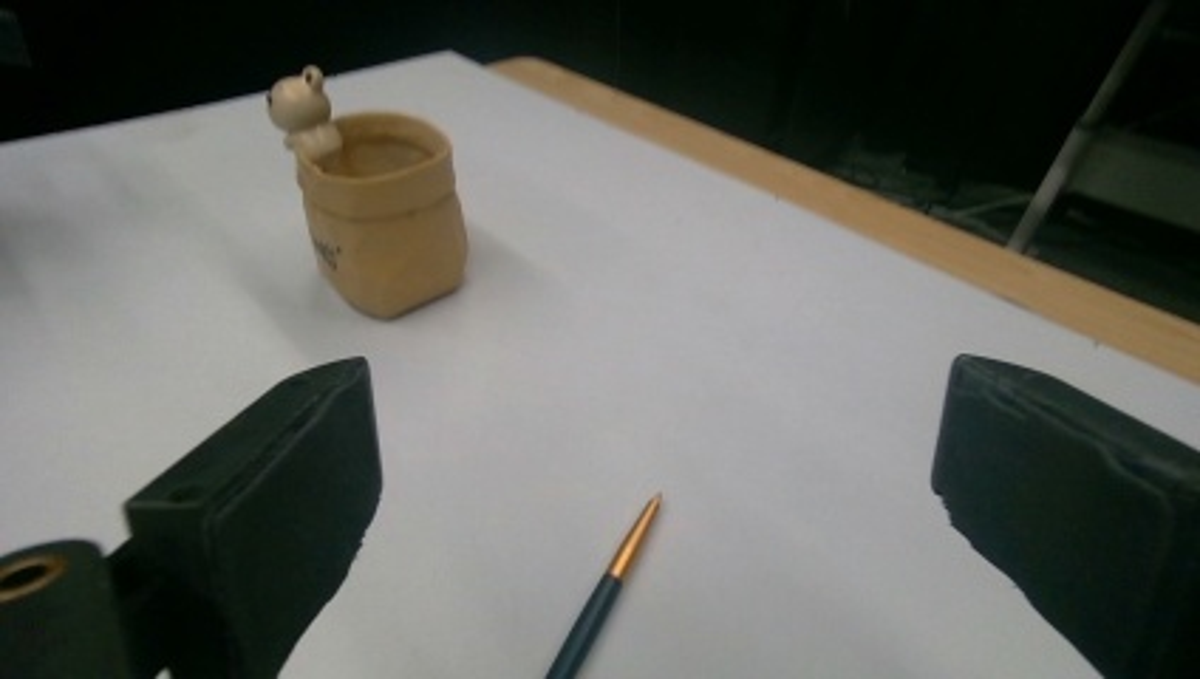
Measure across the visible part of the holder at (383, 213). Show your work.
True span ~ 7.3 cm
Edges: (303, 208), (451, 158)
Apparent span = sqrt((451 - 303)**2 + (208 - 158)**2) = 156 px
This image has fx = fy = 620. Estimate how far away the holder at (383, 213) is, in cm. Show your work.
Distance = focal length * true span / apparent span = 620 * 7.3 / 156 = 29.0 cm
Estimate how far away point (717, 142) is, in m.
0.535
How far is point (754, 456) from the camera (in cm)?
25.5
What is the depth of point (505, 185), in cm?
42.5
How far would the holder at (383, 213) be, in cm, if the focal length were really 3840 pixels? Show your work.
Distance = focal length * true span / apparent span = 3840 * 7.3 / 156 = 179.7 cm
